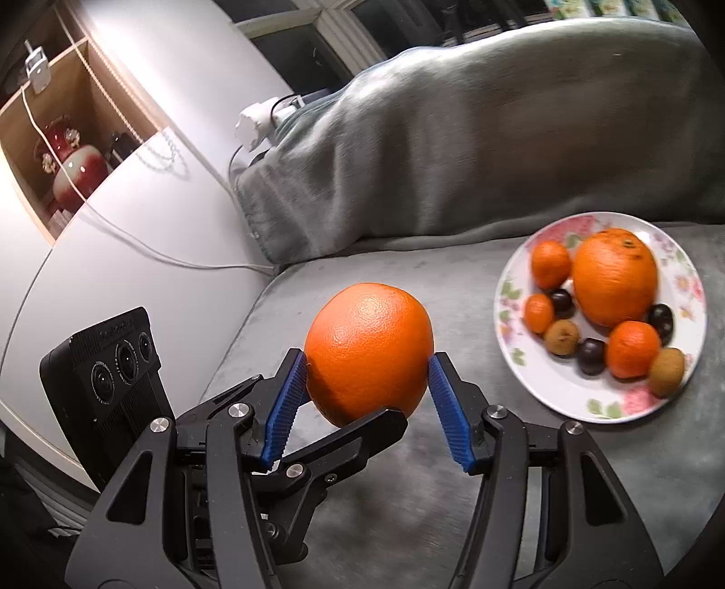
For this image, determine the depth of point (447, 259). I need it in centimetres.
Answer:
30.1 cm
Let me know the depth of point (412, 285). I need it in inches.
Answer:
12.1 in
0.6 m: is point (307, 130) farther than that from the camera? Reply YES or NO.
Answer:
NO
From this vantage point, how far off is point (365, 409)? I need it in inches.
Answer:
4.3 in
